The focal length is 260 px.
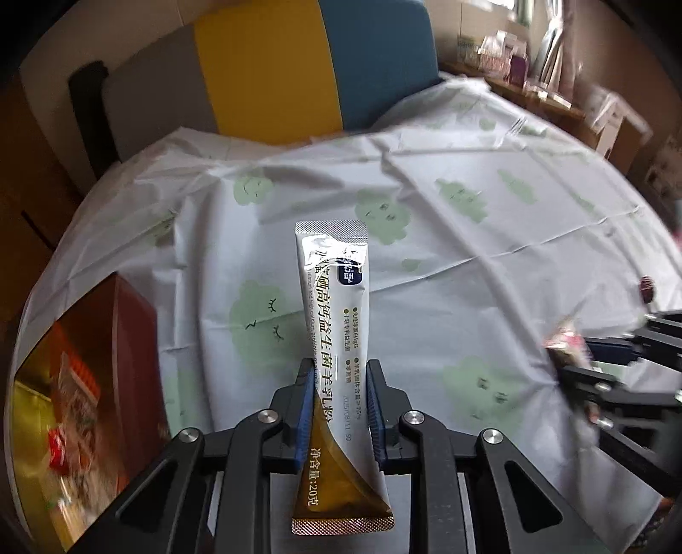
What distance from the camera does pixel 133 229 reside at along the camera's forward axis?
26.0 cm

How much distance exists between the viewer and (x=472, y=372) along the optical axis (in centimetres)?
14.1

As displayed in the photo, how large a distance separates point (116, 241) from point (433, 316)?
38.9 cm

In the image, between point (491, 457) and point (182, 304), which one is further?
point (182, 304)

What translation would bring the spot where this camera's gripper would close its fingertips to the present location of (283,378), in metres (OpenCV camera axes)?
(-0.033, 0.013, 0.017)

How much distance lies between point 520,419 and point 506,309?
79 mm

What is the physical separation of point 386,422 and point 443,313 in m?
0.107

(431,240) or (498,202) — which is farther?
(498,202)

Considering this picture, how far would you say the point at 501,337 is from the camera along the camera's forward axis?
15.1 cm

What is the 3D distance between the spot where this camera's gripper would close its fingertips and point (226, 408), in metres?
0.072

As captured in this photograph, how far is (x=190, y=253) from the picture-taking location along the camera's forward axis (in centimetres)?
20.6

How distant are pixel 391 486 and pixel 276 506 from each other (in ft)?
0.206

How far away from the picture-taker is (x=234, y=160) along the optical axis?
523mm

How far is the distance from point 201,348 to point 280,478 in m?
0.096

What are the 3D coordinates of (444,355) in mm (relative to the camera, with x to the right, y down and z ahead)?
(65, 36, 149)

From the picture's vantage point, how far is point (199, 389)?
150 millimetres

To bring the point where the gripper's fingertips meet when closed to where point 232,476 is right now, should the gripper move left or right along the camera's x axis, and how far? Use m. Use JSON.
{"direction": "left", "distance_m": 0.026}

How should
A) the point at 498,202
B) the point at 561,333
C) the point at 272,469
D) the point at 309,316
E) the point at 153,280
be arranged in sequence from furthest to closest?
the point at 498,202, the point at 153,280, the point at 561,333, the point at 309,316, the point at 272,469

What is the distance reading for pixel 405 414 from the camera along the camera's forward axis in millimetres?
79

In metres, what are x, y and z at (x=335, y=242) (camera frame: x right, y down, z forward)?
(-0.002, -0.030, 0.141)

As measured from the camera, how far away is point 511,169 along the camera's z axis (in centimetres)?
25.8

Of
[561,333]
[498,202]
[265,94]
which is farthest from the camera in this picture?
[265,94]

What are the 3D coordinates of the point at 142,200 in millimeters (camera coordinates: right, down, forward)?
(-313, -155, 310)

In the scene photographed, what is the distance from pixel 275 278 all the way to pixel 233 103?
72.5 cm

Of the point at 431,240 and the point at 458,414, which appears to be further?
the point at 431,240

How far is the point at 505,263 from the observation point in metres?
0.183

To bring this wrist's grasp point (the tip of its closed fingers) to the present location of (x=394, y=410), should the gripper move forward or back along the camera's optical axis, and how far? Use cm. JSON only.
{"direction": "back", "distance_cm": 4.7}
